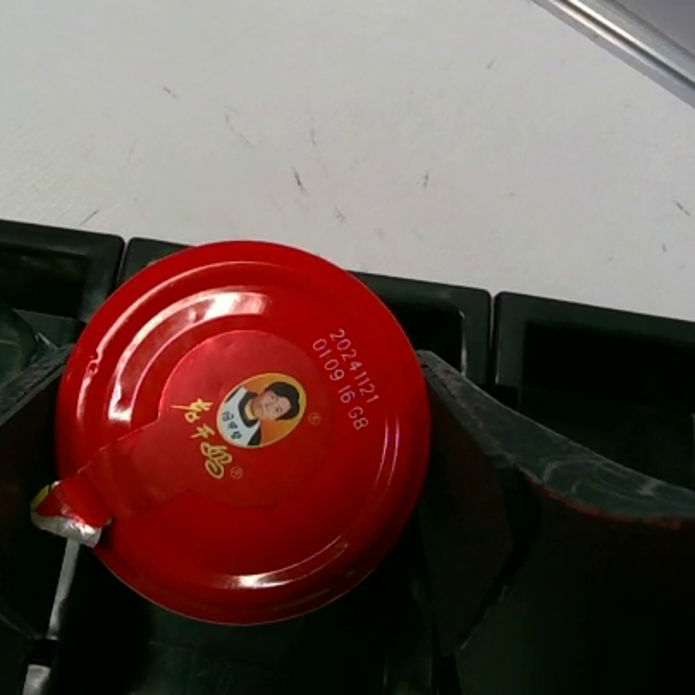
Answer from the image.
From where this photo was taken, how far away is the red-lidded jar located at [245, 420]?
A. 7.7 inches
B. 13.7 inches
C. 2.5 inches
D. 4.4 inches
D.
Before I do anything, I need to know how wide the red-lidded jar located at [245, 420] is.
A. 3.5 inches
B. 2.5 inches
C. 5.0 inches
B.
